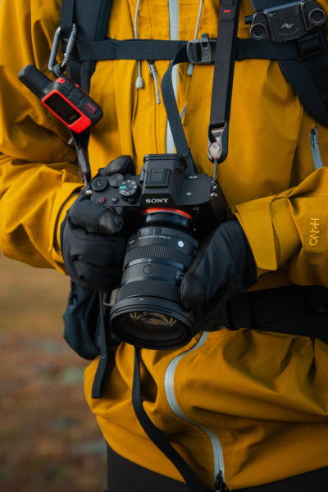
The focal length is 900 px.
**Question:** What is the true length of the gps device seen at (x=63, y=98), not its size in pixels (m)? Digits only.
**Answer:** 0.101

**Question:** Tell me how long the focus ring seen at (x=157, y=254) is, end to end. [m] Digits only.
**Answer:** 0.063

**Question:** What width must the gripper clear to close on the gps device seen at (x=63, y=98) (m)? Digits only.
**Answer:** 0.042

